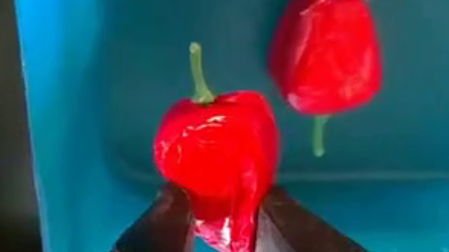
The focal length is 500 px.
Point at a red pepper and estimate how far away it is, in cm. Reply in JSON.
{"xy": [216, 142], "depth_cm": 9.9}
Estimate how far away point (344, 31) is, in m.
0.14
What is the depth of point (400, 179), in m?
0.18
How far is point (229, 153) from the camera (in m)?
0.10
